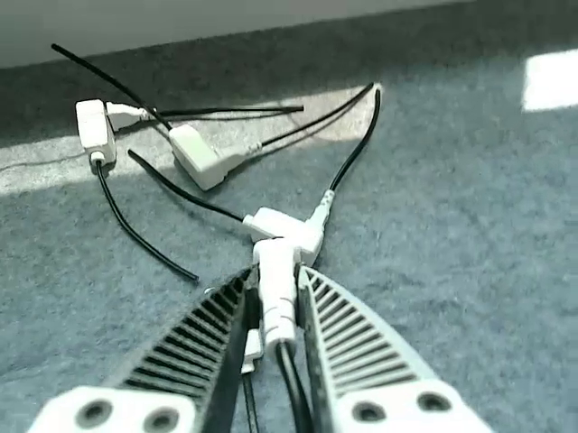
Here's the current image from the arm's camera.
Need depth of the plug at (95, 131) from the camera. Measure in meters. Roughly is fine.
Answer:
0.32 m
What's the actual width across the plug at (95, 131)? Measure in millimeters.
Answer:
23 mm
